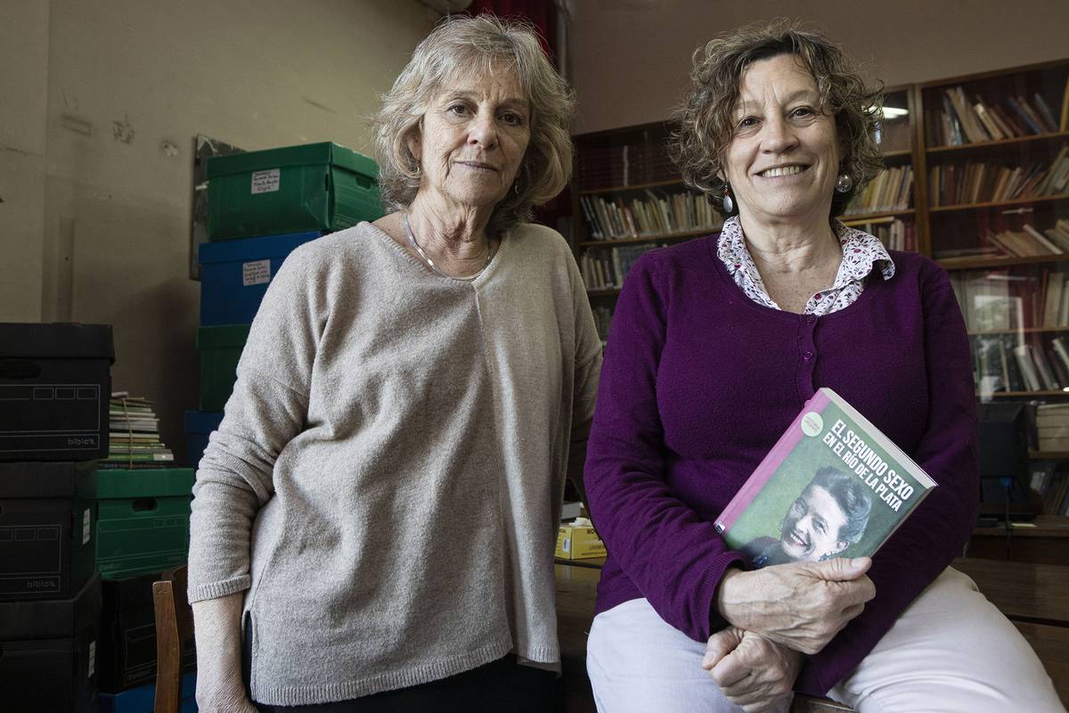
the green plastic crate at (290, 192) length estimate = 0.40 metres.
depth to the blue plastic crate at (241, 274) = 3.27 metres.
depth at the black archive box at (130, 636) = 2.83 metres.
